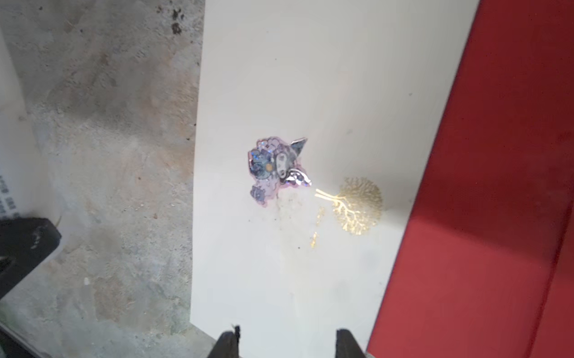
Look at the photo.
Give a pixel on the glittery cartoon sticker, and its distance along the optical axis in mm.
(x=277, y=169), 147 millimeters

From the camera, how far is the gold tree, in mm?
133

